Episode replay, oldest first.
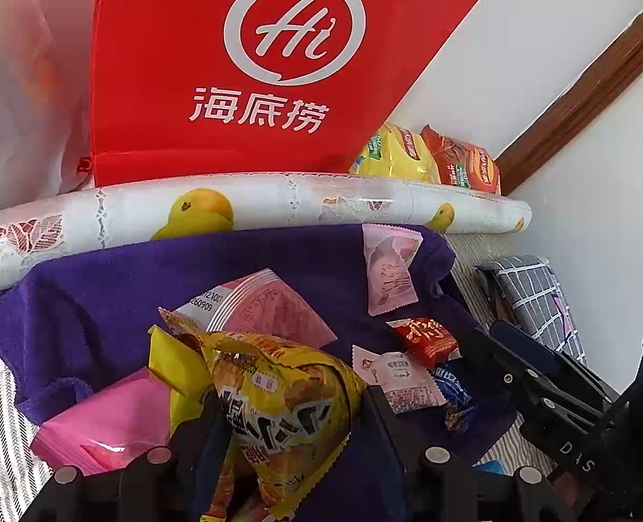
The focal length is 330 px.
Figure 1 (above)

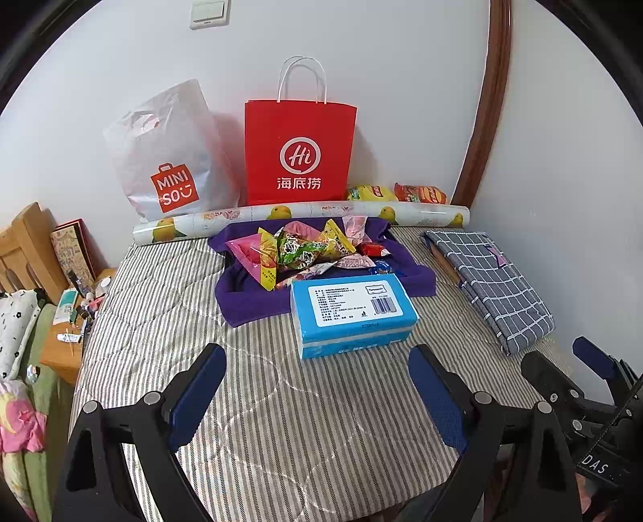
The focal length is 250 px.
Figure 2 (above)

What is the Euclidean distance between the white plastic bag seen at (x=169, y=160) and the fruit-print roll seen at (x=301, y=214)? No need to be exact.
Straight line: 12 inches.

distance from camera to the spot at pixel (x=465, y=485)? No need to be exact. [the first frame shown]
That's 2 inches.

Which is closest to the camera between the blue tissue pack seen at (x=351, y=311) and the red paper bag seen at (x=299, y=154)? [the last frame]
The blue tissue pack is closer to the camera.

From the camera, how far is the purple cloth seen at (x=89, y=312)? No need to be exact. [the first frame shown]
6 inches or so.

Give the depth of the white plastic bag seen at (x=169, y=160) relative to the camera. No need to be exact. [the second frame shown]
It's roughly 15 inches from the lens.

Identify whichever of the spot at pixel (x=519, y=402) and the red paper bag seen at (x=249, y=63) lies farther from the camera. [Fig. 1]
It would be the red paper bag seen at (x=249, y=63).

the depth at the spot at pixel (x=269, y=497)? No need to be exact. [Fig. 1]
About 4 inches from the camera.

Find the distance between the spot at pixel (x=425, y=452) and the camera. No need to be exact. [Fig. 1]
Roughly 3 inches from the viewpoint.

